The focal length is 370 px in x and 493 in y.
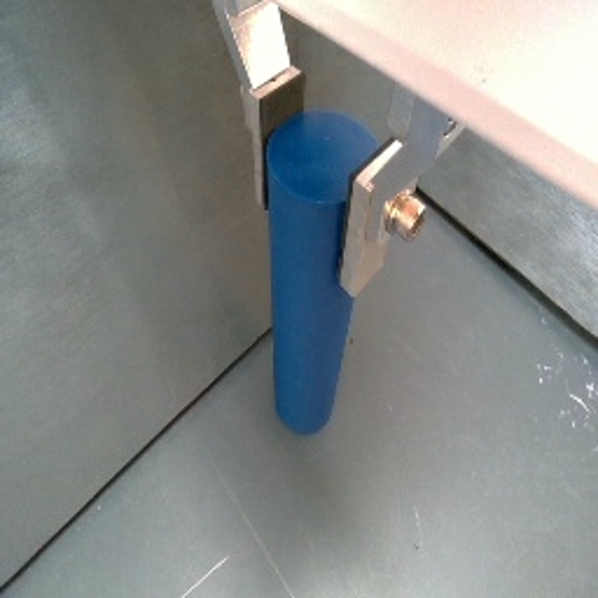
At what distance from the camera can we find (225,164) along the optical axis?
238mm

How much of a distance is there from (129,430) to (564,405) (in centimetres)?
28.9

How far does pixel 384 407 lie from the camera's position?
0.248m

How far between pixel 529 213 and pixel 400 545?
21.9cm

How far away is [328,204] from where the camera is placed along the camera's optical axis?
0.421 feet

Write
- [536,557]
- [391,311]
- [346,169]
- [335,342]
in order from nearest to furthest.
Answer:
[346,169]
[335,342]
[536,557]
[391,311]

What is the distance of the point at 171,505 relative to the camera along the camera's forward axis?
216 mm

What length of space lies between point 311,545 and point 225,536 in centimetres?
5.0

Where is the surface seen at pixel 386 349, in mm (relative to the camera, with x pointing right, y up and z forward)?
(70, -26, 269)

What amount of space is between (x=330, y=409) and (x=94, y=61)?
20.3 centimetres

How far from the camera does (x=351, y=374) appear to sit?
0.849 feet

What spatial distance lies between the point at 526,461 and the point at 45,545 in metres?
0.293

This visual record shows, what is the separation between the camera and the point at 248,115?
0.467 feet

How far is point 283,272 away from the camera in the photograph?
0.158 m

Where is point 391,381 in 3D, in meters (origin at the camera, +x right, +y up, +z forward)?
(0.070, -0.042, 0.257)

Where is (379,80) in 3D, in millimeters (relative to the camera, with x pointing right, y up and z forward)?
(72, 137, 301)

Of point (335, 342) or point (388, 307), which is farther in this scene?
point (388, 307)

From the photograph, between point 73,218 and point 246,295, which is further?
point 246,295

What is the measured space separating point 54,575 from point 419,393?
234 mm

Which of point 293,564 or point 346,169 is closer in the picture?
point 346,169

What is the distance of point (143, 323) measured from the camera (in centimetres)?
21.8

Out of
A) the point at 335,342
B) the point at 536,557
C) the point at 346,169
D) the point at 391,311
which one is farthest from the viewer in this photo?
the point at 391,311

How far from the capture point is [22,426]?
189 millimetres
